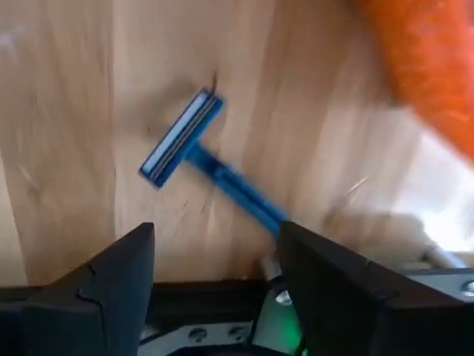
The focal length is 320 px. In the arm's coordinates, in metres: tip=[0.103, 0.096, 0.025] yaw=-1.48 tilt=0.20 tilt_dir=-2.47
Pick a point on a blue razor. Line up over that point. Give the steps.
Blue razor: at (204, 168)
Spot straight below the gripper: (206, 181)
Offset right in the image: about -0.001 m
Offset up in the image: about 0.006 m
Image right, in the arm's axes = (cos(yaw), sin(yaw)) = (cos(-1.48), sin(-1.48)) = (0.091, -0.996)
Image up, in the arm's axes = (-sin(yaw), cos(yaw)) = (0.996, 0.091)
Move = offset right * image right + offset up * image up = -0.001 * (0.091, -0.996) + 0.006 * (0.996, 0.091) = (0.006, 0.002) m
Target = tip + move = (0.103, 0.096) + (0.006, 0.002) = (0.109, 0.098) m
Distance to move = sqrt(0.006^2 + 0.002^2) = 0.006 m
Lined up before the move (within 0.02 m)? 0.006 < 0.02, so yes
